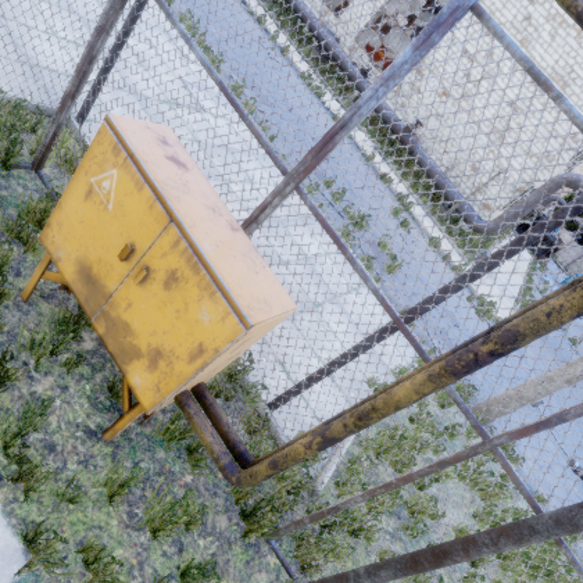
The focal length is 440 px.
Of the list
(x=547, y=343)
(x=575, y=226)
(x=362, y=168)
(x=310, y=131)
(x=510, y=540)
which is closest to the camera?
(x=510, y=540)

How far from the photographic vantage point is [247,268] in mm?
3089

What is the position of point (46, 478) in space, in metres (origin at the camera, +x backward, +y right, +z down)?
(-2.86, -1.73, 1.32)

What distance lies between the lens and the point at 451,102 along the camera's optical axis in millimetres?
26790

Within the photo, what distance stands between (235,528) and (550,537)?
2.84 m

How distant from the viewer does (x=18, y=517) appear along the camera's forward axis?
113 inches

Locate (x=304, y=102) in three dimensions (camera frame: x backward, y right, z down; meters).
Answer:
(-17.77, 0.37, -7.12)

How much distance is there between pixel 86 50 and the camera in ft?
14.4

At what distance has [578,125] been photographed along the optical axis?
2.76 metres

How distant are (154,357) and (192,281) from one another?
2.34ft

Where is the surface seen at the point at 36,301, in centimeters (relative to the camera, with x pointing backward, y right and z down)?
(-407, -248, 11)

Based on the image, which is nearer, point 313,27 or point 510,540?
point 510,540

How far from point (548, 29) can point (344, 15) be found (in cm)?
1095

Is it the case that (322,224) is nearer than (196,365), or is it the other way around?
(196,365)

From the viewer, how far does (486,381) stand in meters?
12.8

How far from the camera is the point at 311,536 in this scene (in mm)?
4492

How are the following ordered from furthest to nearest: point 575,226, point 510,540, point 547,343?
point 575,226, point 547,343, point 510,540

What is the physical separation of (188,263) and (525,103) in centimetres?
2729

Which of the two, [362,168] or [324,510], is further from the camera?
[362,168]

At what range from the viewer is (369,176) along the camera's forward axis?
17.9 metres

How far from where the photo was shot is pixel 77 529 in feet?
10.2

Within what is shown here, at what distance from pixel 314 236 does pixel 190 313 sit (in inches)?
295

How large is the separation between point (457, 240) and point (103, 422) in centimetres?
2051
